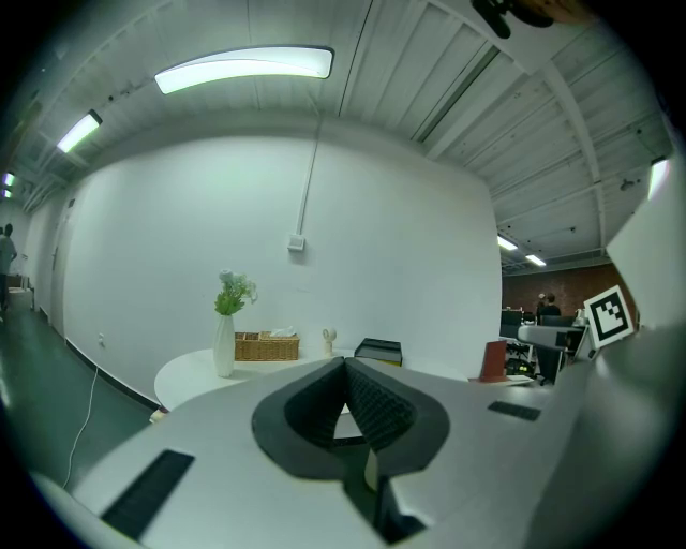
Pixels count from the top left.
- Which one is more distant from the lens: point (261,258) or point (477,298)?
- Point (477,298)
- What depth does the camera see point (361,314) at?
- 0.949 m
- What's the camera's distance to point (446,231)?
- 1.146 m
- I need to know which is nearer the camera, point (254,337) or point (308,129).
- Point (254,337)
